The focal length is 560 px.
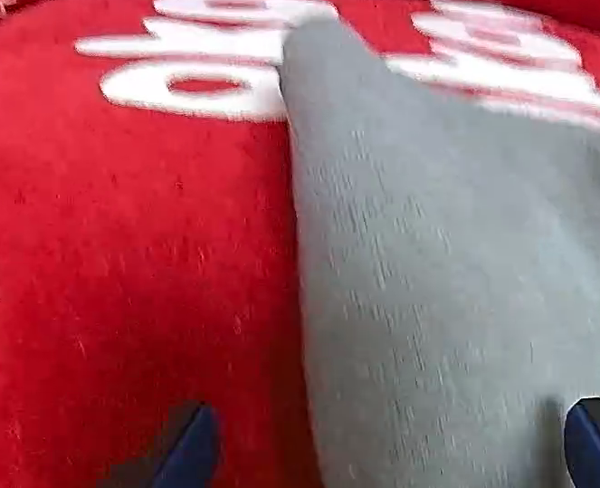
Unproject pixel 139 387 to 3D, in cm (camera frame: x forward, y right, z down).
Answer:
(17.3, -5.3, 4.6)

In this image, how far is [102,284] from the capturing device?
0.649 feet

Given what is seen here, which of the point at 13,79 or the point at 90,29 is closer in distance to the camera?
the point at 13,79

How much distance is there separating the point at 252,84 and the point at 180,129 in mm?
58

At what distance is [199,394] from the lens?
0.566 ft

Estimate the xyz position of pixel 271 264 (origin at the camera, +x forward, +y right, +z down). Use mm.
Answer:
(208, -11, 8)

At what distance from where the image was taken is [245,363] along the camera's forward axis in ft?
0.594

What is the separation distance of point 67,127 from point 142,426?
16.9 centimetres

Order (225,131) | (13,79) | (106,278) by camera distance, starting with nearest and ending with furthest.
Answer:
(106,278) < (225,131) < (13,79)

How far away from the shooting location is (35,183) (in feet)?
0.767

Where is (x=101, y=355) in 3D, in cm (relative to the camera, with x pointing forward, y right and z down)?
(17.8, -6.8, 3.7)

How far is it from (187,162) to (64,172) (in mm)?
58

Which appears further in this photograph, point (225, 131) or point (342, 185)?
point (225, 131)

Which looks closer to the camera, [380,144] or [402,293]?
[402,293]

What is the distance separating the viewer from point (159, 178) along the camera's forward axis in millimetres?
239

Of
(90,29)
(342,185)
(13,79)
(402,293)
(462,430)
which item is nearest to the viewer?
(462,430)

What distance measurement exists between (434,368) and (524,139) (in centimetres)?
13.1

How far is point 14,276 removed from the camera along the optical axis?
0.198 meters

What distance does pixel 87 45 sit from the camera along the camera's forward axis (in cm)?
33.5

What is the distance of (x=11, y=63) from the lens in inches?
12.81

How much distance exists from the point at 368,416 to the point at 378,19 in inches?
13.36

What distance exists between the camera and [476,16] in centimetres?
42.3

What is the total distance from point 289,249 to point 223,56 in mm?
169
